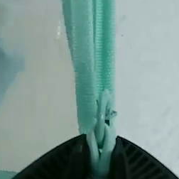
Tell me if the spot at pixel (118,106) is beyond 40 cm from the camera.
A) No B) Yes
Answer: A)
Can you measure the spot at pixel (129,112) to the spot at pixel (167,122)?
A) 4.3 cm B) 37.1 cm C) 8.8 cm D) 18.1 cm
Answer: A)
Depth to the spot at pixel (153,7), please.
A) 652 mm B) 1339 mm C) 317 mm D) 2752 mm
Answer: C)
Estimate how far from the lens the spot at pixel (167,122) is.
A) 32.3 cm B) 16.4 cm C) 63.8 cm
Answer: A)
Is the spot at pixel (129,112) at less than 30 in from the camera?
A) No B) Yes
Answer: B)
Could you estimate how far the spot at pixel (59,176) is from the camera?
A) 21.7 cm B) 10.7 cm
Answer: B)
